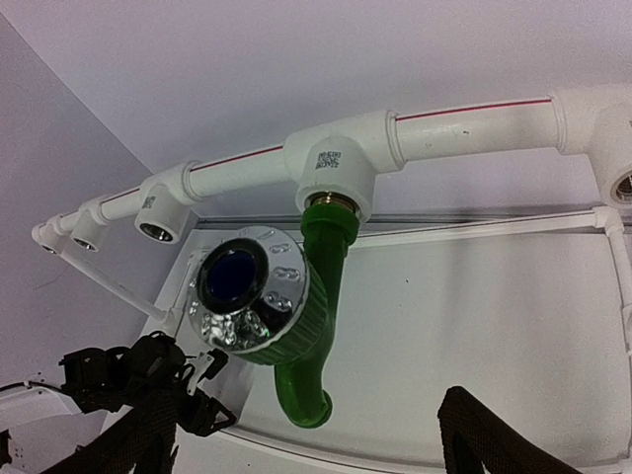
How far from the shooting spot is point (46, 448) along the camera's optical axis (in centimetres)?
55.5

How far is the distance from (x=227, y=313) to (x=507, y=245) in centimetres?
52.4

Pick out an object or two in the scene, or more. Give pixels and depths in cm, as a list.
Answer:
- faucet (318, 296): 11.2 cm

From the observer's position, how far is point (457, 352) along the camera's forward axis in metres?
0.438

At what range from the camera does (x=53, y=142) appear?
0.619m

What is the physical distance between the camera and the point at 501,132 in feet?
0.445

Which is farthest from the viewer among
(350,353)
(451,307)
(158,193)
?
(350,353)

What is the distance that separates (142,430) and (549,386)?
0.478m

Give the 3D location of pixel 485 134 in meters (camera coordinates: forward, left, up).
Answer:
(0.140, -0.083, 0.049)

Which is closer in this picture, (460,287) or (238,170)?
(238,170)

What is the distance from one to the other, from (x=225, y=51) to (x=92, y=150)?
49.2 centimetres

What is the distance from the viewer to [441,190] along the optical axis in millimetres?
549

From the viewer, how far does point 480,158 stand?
1.503 ft

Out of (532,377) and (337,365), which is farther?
(337,365)

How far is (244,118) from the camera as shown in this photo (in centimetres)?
56.6

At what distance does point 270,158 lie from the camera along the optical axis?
19.6cm

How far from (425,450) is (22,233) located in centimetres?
86.1

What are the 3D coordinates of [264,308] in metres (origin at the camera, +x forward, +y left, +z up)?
(0.094, 0.013, -0.020)
